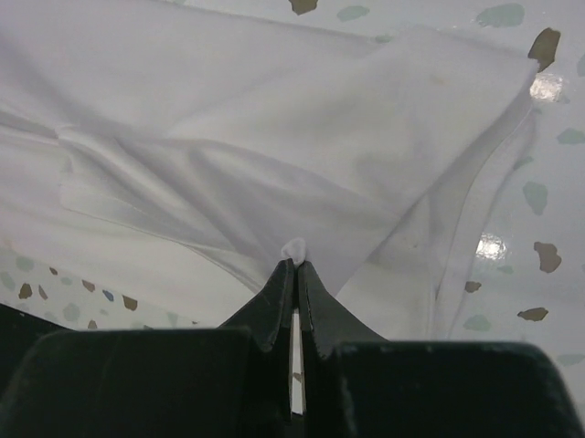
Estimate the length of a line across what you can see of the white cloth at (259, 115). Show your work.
True size ≈ 16.3 cm
Edges: (242, 282), (269, 22)
Size in the image = √((269 − 242)² + (282 − 22)²) = 261 px
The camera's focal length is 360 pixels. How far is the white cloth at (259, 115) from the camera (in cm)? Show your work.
Distance = focal length × true size ÷ size in the image = 360 × 16.3 ÷ 261 = 22.5 cm
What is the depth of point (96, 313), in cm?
29.8
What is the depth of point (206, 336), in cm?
3.4
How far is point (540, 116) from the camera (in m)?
0.183
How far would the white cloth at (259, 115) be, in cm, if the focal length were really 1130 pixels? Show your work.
Distance = focal length × true size ÷ size in the image = 1130 × 16.3 ÷ 261 = 70.6 cm
